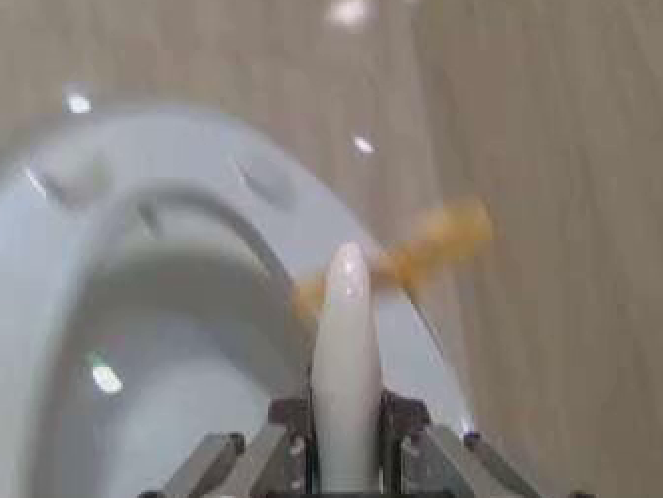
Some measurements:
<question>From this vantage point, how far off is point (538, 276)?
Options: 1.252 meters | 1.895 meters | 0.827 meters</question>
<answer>0.827 meters</answer>
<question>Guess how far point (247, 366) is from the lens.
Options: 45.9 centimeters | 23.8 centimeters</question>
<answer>45.9 centimeters</answer>
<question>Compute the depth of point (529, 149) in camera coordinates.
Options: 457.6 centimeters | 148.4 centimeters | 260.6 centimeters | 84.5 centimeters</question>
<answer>84.5 centimeters</answer>
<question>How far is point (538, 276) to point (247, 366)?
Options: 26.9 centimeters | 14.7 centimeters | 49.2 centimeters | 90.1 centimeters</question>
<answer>49.2 centimeters</answer>
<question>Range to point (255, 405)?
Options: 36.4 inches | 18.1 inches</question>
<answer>18.1 inches</answer>
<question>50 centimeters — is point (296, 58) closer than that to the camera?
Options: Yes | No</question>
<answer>No</answer>
